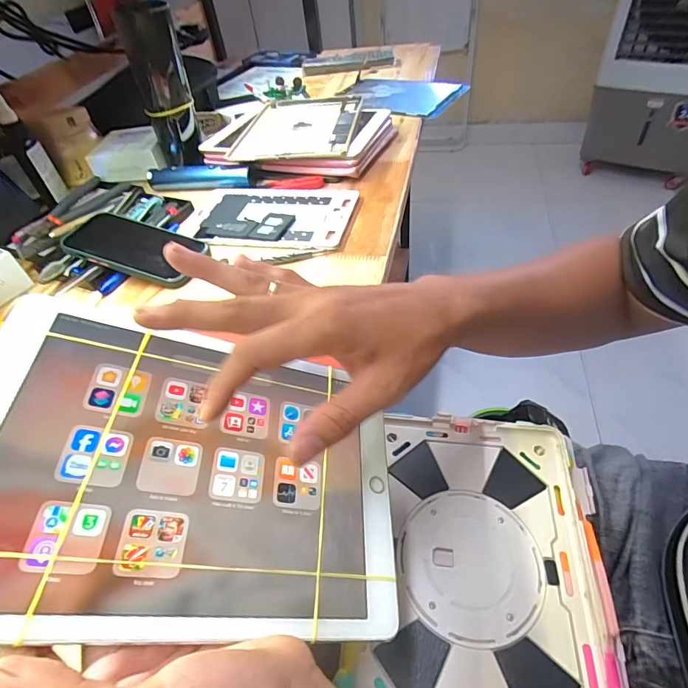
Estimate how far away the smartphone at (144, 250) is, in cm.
45.4
